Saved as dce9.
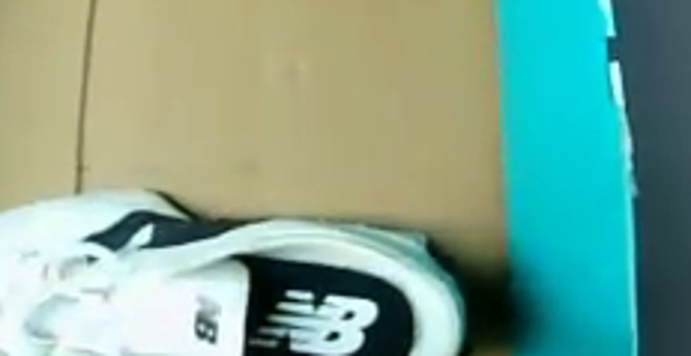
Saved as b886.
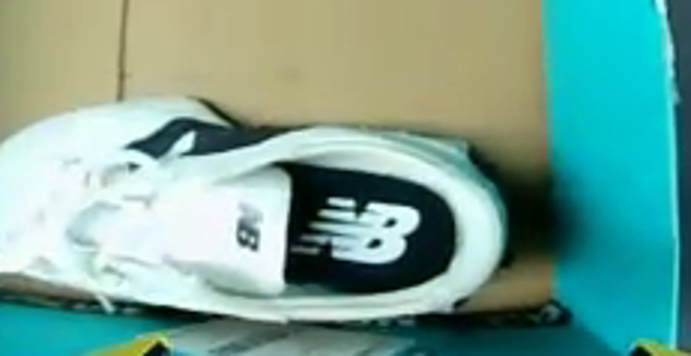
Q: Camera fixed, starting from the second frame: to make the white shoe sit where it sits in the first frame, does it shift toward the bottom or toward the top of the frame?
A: toward the bottom
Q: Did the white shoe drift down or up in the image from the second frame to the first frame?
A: down
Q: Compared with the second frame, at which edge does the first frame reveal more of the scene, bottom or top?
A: top
